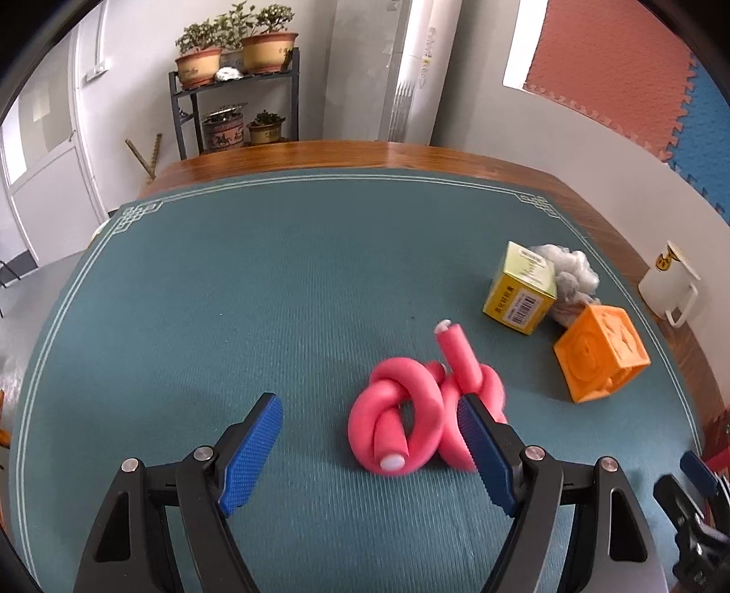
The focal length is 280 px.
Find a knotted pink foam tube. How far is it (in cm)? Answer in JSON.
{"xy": [381, 447], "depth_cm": 11.7}
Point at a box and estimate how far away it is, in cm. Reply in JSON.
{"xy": [523, 291], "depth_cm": 17.6}
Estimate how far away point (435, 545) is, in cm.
10.7
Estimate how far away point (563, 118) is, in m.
0.50
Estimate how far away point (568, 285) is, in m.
0.17
